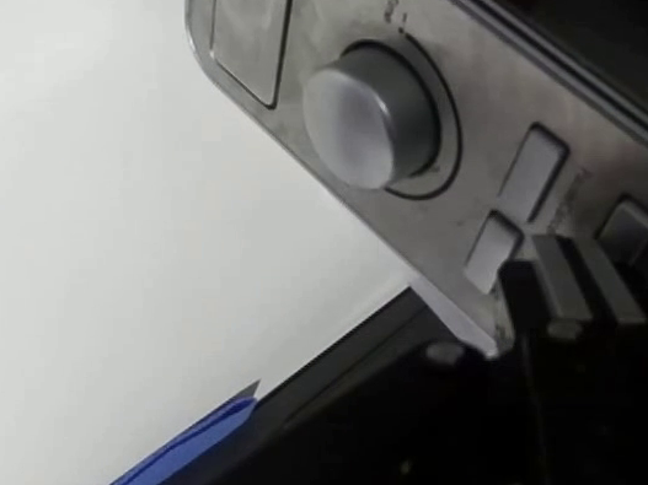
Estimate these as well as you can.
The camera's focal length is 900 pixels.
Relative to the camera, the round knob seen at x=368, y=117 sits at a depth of 0.19 m.
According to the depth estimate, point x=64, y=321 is 0.35 m from the camera.
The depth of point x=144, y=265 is 0.37 m.
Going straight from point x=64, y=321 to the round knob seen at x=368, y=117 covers 0.20 m.
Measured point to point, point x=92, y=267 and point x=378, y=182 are 0.17 m apart.
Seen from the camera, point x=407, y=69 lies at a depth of 0.19 m.
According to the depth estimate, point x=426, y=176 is 0.21 m from the camera.
